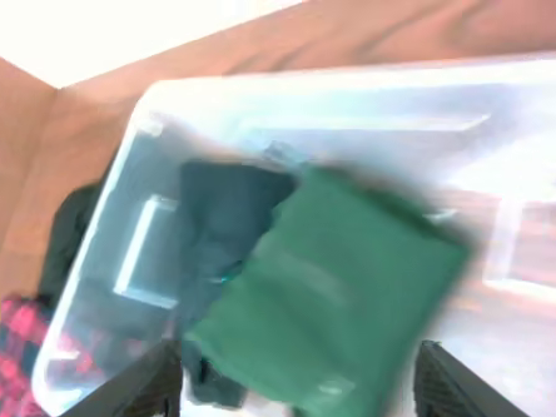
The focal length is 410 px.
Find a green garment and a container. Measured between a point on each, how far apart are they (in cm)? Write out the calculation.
Green garment: pixel (332, 294), depth ≈ 28.7 cm
Container: pixel (276, 92), depth ≈ 28.7 cm
Gap across the image ≈ 14.9 cm
Depth gap = 28.7 − 28.7 = 0.0 cm
Straight-line distance = √(gap across the image² + depth gap²) = √(14.9² + 0.0²) = 14.9 cm
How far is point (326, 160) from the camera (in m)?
0.355
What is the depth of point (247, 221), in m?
0.354
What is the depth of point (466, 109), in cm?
23.2
